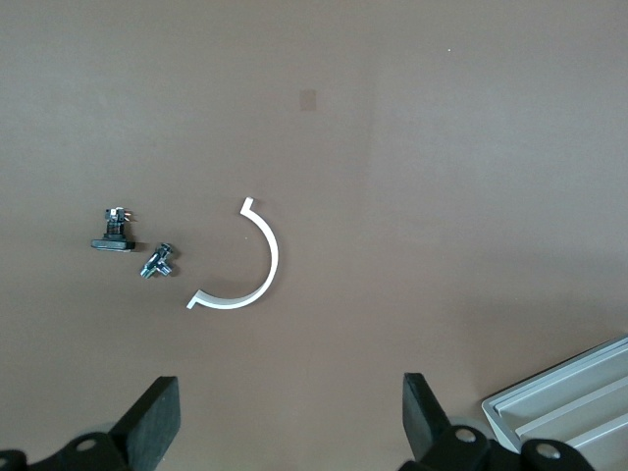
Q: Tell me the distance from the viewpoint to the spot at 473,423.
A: I'd say 64.2 cm.
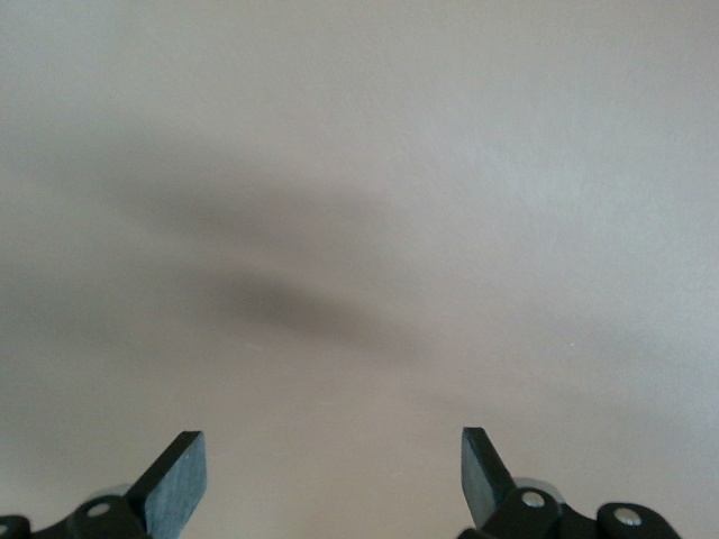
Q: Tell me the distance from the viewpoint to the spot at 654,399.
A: I'd say 30.9 cm.
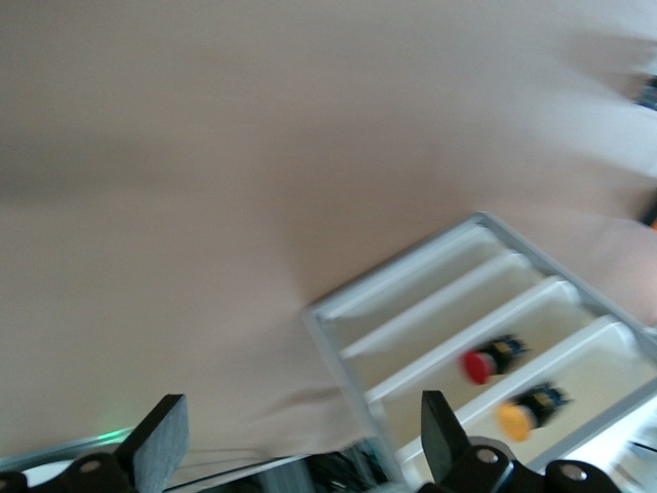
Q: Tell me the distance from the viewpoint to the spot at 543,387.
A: I'd say 40.3 cm.
